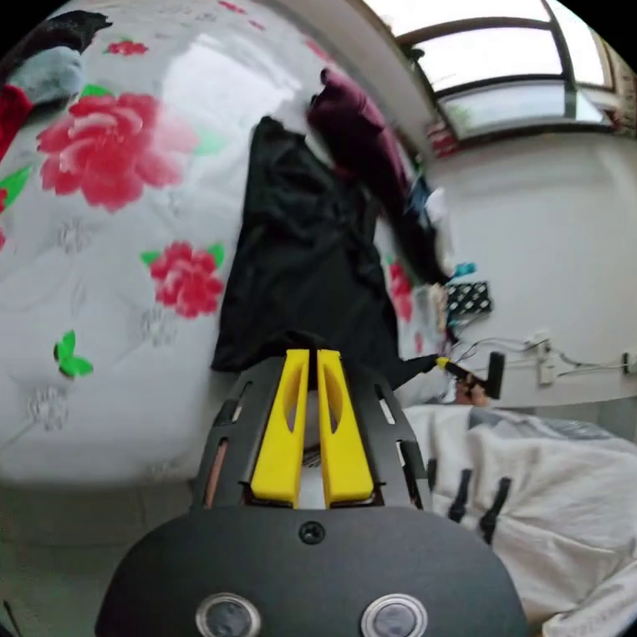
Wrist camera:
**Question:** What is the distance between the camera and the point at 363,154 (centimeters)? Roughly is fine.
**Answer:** 65 cm

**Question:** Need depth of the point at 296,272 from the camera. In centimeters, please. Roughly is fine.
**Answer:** 41 cm

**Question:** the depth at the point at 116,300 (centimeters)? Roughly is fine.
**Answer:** 19 cm

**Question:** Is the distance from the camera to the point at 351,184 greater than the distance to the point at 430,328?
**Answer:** No

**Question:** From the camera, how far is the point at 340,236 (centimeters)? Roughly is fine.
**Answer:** 54 cm

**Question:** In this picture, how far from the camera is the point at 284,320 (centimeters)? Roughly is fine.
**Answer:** 37 cm

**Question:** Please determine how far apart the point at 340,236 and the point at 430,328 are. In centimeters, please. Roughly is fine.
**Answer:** 86 cm

